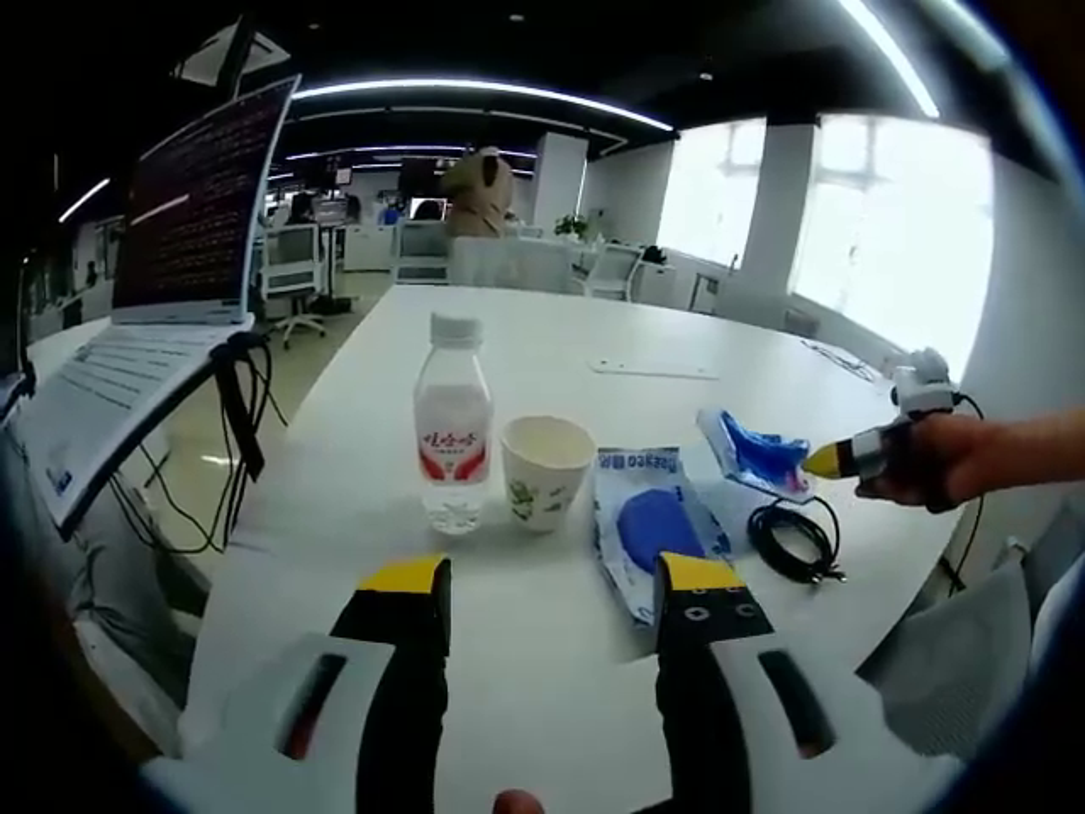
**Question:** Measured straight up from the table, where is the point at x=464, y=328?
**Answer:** Its height is 17.0 centimetres.

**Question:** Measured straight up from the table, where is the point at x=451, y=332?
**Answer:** It's 16.7 centimetres up.

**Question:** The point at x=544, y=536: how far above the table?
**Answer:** It's 0.0 centimetres up.

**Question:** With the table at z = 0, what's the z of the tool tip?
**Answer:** The drop is 13.3 centimetres.

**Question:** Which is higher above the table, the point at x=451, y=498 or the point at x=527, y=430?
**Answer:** It's the point at x=527, y=430.

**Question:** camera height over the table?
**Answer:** The camera is at 23.7 centimetres.

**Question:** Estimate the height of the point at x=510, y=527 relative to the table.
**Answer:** Its height is 0.0 centimetres.

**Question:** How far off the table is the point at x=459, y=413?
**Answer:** It's 11.9 centimetres up.

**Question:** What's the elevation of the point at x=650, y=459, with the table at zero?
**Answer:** It's 2.1 centimetres up.

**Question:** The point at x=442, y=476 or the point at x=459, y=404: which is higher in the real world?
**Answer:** It's the point at x=459, y=404.

